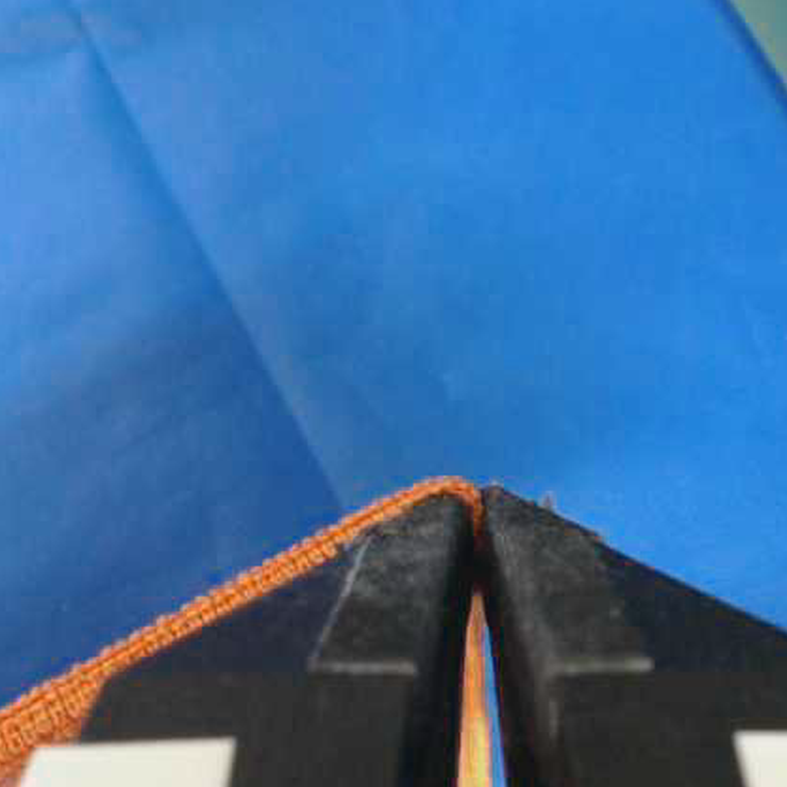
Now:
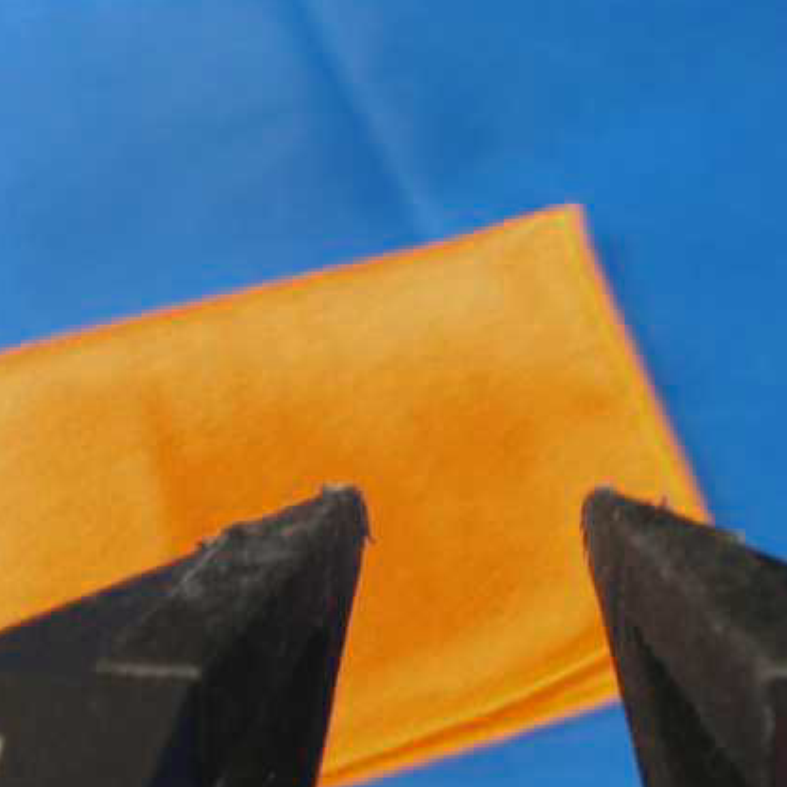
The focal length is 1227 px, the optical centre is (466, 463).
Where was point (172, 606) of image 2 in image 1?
on the gripper
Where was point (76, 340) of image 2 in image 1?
out of view
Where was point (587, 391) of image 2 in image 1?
hidden
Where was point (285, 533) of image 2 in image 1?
on the gripper
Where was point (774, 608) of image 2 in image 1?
on the gripper
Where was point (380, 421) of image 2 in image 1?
hidden
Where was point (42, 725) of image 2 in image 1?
on the gripper
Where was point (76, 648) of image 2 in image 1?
on the gripper
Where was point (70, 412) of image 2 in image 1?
out of view
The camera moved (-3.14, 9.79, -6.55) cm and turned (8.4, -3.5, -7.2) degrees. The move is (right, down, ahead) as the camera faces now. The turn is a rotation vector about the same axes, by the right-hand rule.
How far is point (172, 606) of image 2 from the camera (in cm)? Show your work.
Same point in image 1: it moves with the camera, so can't triangulate
Depth ≈ 11.1 cm
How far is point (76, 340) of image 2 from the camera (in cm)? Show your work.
Same point in image 1: out of view, so can't triangulate
Depth ≈ 35.5 cm
